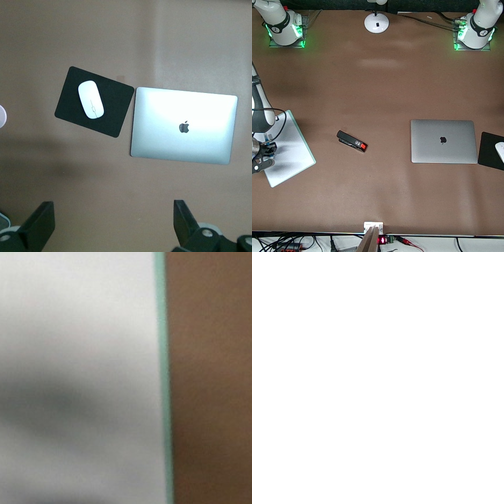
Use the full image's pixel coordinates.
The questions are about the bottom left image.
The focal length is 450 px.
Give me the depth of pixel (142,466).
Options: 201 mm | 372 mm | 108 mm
201 mm
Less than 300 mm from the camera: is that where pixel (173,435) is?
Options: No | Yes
Yes
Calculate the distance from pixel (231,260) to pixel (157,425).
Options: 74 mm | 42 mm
74 mm
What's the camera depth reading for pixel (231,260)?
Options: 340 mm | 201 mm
201 mm
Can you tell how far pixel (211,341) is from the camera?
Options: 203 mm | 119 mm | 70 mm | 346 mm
203 mm
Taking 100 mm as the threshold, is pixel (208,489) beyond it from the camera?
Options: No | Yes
Yes
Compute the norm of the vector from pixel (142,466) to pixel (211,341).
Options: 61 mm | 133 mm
61 mm
